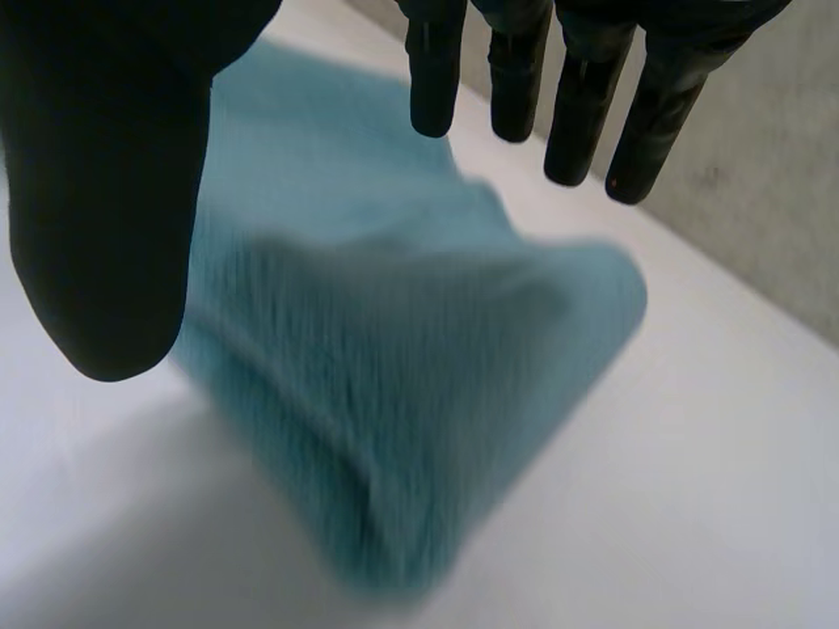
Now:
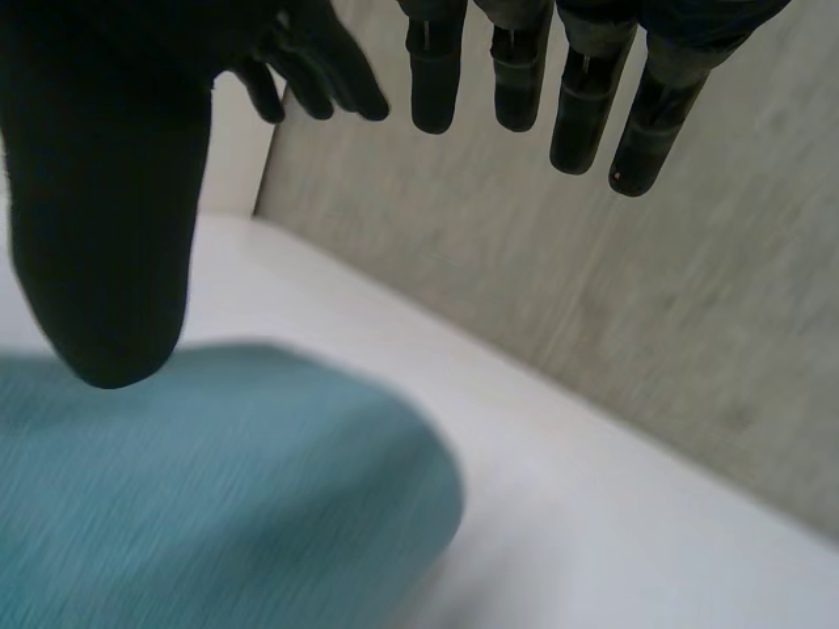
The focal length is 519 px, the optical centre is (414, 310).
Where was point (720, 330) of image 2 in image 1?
[718, 89]
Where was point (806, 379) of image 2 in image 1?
[786, 141]
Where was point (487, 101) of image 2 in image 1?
out of view
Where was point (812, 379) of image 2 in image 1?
[790, 142]
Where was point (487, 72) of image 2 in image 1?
out of view
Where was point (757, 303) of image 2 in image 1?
[762, 59]
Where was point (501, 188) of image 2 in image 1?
out of view
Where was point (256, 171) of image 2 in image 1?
out of view
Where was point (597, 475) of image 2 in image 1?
[569, 206]
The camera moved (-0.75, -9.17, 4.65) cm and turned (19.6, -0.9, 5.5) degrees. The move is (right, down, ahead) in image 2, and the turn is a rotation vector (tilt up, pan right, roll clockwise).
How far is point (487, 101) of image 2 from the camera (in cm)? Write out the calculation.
Same point in image 1: out of view, so can't triangulate
Depth ≈ 66.6 cm
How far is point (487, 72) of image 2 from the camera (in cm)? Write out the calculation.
Same point in image 1: out of view, so can't triangulate
Depth ≈ 66.4 cm
